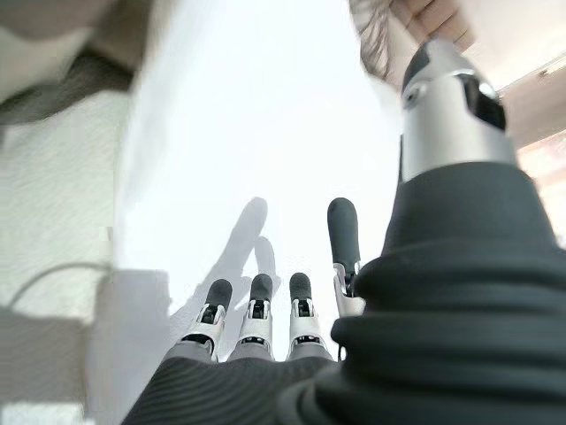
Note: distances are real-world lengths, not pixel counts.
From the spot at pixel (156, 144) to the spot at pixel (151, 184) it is 1.3 inches.
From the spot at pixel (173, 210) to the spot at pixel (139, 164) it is 1.7 inches.
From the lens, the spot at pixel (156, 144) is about 8.5 inches away.
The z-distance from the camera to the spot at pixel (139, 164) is 8.4 inches.
